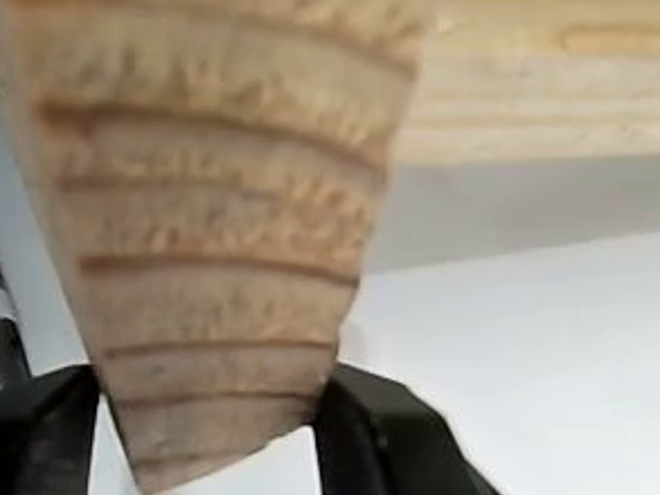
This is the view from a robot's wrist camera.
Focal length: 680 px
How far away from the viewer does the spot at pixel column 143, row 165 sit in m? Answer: 0.064m
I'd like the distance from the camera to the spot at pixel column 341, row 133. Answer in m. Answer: 0.069m
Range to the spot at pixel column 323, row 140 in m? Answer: 0.069m
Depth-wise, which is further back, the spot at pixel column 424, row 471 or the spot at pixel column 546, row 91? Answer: the spot at pixel column 546, row 91
